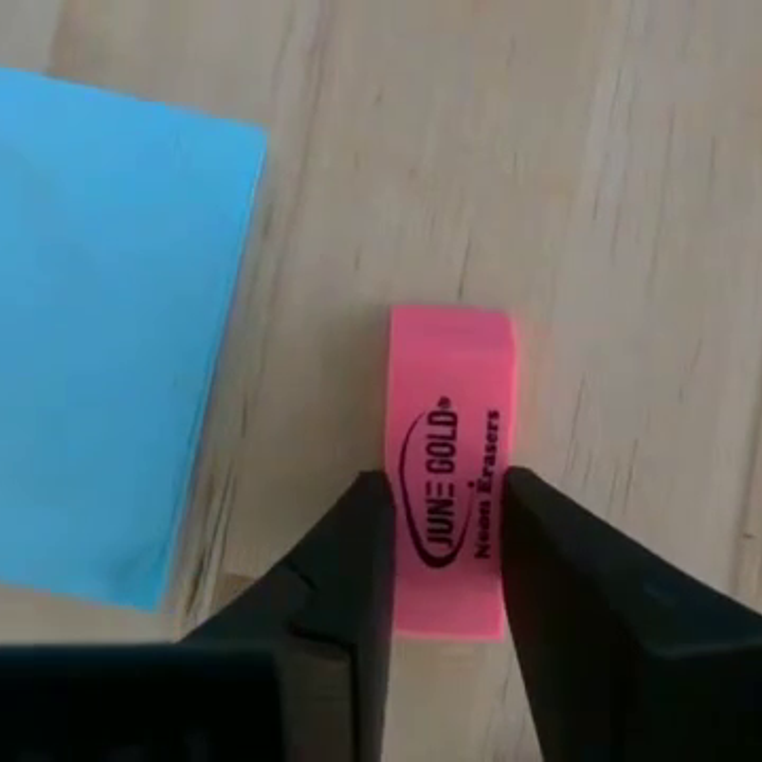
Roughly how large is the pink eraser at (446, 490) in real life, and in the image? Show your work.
Physical size ~ 4.3 cm
Edges: (441, 638), (454, 308)
Size in the image = sqrt((454 - 441)**2 + (638 - 308)**2) = 330 px
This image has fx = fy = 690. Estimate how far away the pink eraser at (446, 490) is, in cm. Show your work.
Distance = focal length * physical size / size in the image = 690 * 4.3 / 330 = 9.0 cm
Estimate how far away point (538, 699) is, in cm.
8.4
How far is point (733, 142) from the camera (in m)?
0.093
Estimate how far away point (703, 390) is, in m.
0.092
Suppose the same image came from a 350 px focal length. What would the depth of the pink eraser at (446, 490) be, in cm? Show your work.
Distance = focal length * physical size / size in the image = 350 * 4.3 / 330 = 4.6 cm
